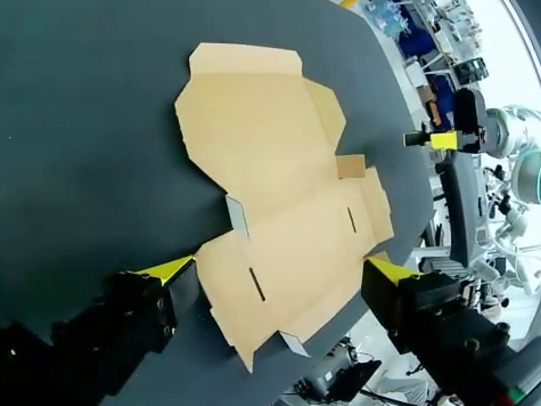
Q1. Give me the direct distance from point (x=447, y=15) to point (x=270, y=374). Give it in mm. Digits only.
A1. 5090

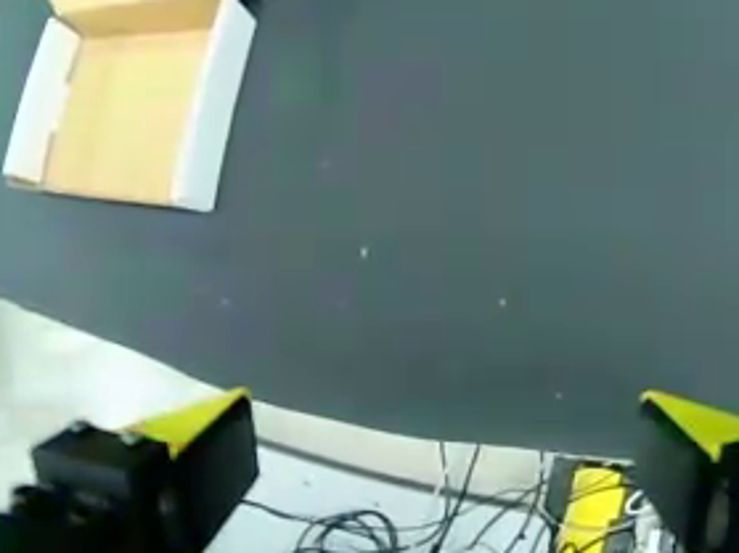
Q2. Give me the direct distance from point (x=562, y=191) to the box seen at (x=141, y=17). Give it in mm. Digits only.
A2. 329

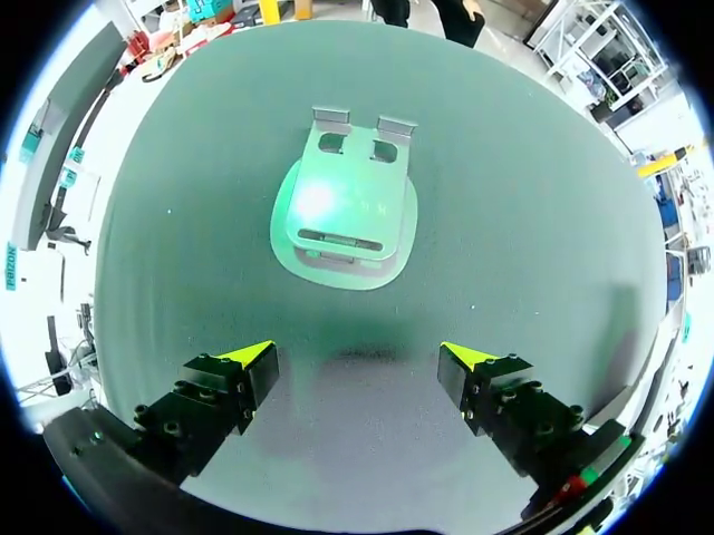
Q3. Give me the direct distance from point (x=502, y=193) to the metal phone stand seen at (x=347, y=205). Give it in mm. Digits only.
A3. 117

